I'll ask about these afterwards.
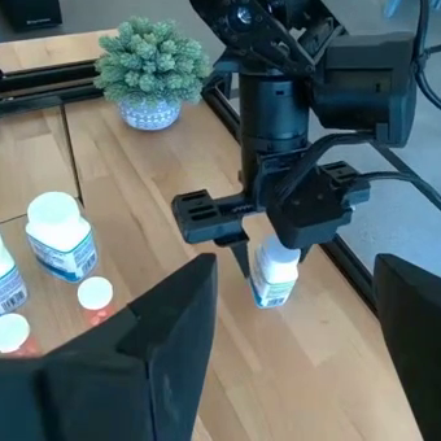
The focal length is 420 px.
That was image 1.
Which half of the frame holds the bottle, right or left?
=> Left
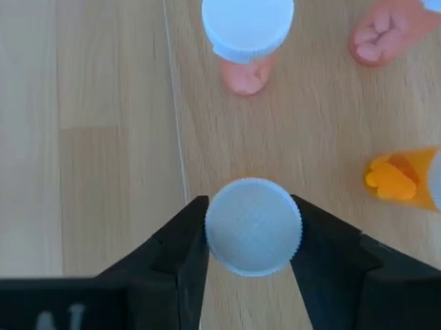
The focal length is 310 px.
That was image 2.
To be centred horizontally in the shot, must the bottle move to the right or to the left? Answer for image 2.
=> Left
